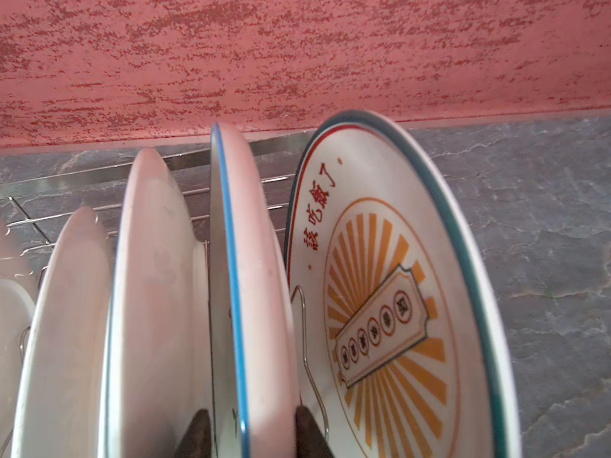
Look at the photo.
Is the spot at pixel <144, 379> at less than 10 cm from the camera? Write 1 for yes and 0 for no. 1
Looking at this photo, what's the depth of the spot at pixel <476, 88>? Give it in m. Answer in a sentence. In this image, the depth of the spot at pixel <476, 88> is roughly 0.41 m.
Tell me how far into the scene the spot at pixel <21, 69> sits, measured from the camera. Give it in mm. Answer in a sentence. From where the picture was taken, the spot at pixel <21, 69> is about 319 mm away.
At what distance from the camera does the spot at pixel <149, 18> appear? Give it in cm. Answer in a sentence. From the viewpoint of this photo, the spot at pixel <149, 18> is 30 cm away.
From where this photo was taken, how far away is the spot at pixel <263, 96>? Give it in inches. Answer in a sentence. Looking through the camera, the spot at pixel <263, 96> is about 15 in away.
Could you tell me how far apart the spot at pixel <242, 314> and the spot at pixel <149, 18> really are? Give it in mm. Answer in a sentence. As the crow flies, the spot at pixel <242, 314> to the spot at pixel <149, 18> is 332 mm.
